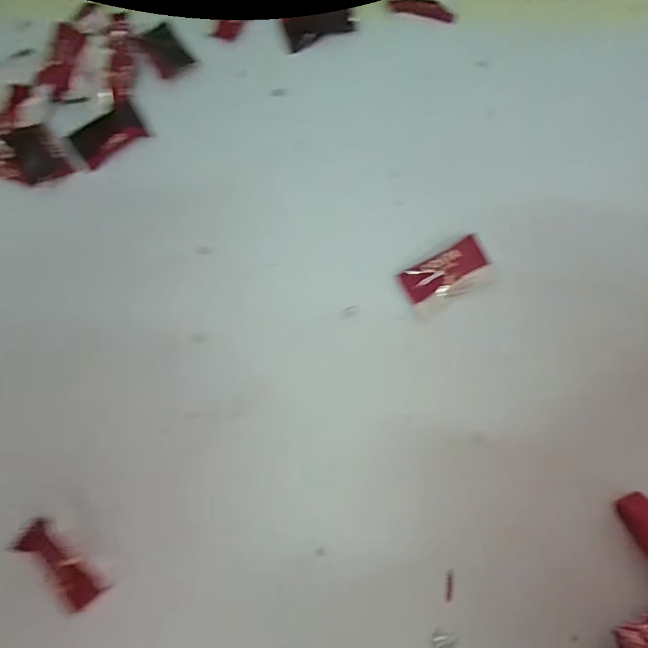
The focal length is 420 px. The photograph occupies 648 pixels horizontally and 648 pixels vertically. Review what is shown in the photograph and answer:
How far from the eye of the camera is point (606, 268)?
0.303 metres

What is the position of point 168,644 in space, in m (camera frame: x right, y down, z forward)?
(-0.093, 0.191, 0.253)

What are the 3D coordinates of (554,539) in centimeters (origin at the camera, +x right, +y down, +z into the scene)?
(14.6, 13.6, 26.8)

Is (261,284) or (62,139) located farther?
(62,139)

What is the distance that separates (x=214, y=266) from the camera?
324 mm

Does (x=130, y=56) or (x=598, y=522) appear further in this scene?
(x=130, y=56)

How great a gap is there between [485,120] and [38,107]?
37.7cm

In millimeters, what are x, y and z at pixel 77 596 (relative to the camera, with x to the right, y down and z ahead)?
(-149, 165, 256)

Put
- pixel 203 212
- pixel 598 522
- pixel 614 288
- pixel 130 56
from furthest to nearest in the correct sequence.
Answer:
1. pixel 130 56
2. pixel 203 212
3. pixel 614 288
4. pixel 598 522

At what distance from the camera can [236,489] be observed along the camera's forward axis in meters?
0.291

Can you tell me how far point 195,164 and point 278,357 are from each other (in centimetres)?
17.6

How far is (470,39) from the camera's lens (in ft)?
1.226

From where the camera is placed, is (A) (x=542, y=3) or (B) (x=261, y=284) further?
(A) (x=542, y=3)

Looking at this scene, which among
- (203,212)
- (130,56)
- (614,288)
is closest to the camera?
(614,288)

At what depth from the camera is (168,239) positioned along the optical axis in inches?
12.92

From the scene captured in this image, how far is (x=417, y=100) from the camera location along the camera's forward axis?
0.368 m

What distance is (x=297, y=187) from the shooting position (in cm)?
34.5

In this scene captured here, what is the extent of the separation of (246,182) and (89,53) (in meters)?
0.188

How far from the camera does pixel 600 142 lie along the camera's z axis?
1.095 feet

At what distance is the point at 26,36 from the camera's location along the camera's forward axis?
41.3 centimetres

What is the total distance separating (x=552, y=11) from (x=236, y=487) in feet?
1.600

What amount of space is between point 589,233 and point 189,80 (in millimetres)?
354

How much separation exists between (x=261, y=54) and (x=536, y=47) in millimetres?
241
